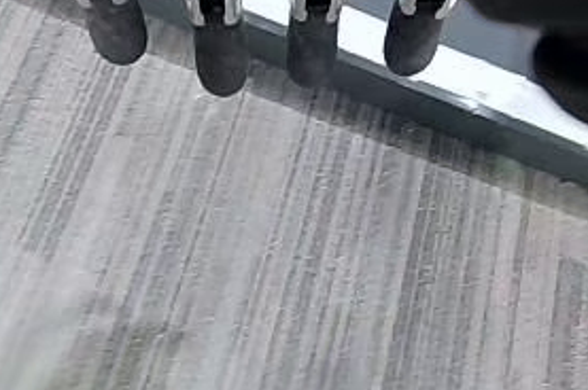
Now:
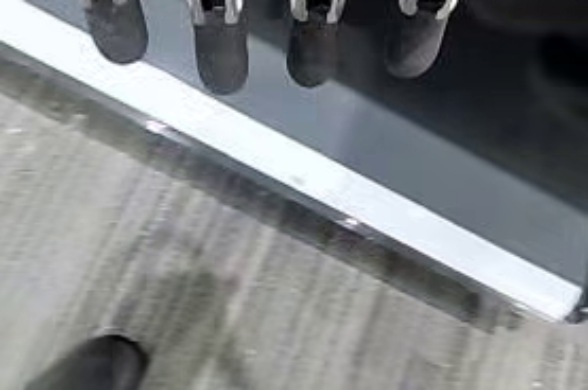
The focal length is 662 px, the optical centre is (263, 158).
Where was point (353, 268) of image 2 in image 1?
[501, 187]
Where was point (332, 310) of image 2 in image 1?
[491, 225]
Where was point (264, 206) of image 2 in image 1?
[417, 142]
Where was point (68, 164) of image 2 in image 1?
[250, 121]
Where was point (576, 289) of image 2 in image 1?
out of view
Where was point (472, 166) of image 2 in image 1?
out of view
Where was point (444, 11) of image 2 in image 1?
on the gripper
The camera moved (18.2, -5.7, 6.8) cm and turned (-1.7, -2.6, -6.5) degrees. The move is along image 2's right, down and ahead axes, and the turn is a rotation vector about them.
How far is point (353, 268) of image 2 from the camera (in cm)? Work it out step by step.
Same point in image 1: (501, 187)
Lens distortion: small
Corrected for the turn = (501, 187) rotated by (1.7, 2.6, 6.5) degrees = (531, 197)
Shift in x = 531 - 353 = 178 px
Pixels from centre = 531 - 263 = 268 px
Depth = (focal length × move right - pixels from centre × move ahead) / shift = (662 × 18.2 - 268 × 6.8) / 178 = (12048.4 - 1822.4) / 178 = 10226 / 178 = 57.4 cm
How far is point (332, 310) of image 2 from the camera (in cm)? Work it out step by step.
Same point in image 1: (491, 225)
Lens distortion: small
Corrected for the turn = (491, 225) rotated by (1.7, 2.6, 6.5) degrees = (516, 234)
Shift in x = 516 - 332 = 184 px
Pixels from centre = 516 - 263 = 253 px
Depth = (focal length × move right - pixels from centre × move ahead) / shift = (662 × 18.2 - 253 × 6.8) / 184 = (12048.4 - 1720.4) / 184 = 10328 / 184 = 56.1 cm
